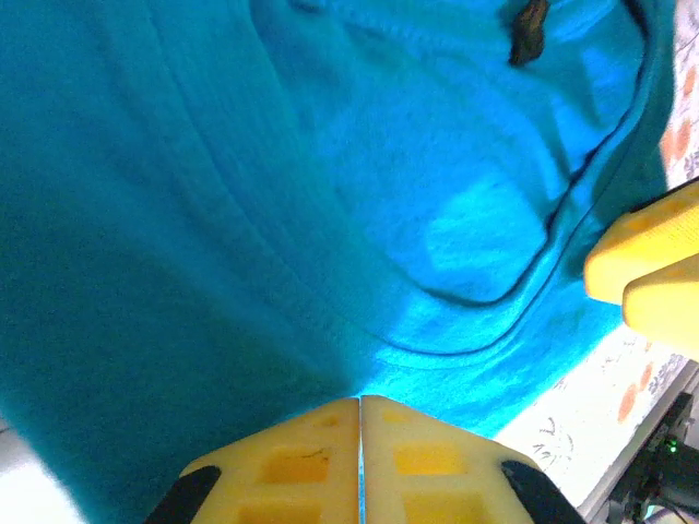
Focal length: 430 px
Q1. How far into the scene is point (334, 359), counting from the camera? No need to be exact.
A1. about 11cm

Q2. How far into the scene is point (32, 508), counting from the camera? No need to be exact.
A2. about 9cm

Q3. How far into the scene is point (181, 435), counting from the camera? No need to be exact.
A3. about 9cm

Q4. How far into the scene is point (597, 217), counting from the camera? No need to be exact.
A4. about 16cm

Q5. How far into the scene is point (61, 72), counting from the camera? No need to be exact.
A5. about 7cm

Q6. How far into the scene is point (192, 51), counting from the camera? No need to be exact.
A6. about 8cm

